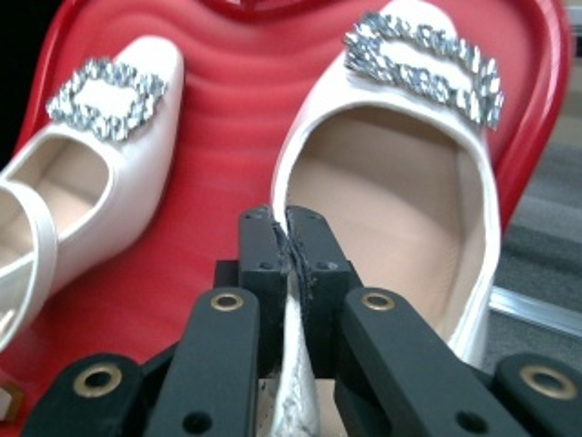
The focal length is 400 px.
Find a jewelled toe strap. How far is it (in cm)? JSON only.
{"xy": [479, 101], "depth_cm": 13.5}
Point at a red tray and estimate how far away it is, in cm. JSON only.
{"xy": [259, 46], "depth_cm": 20.7}
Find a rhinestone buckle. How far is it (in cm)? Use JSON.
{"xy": [111, 128], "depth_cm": 17.6}
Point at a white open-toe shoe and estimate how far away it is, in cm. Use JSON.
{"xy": [31, 223], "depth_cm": 15.0}
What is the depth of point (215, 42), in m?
0.214
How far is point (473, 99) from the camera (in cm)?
13.3
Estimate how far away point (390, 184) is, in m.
0.158
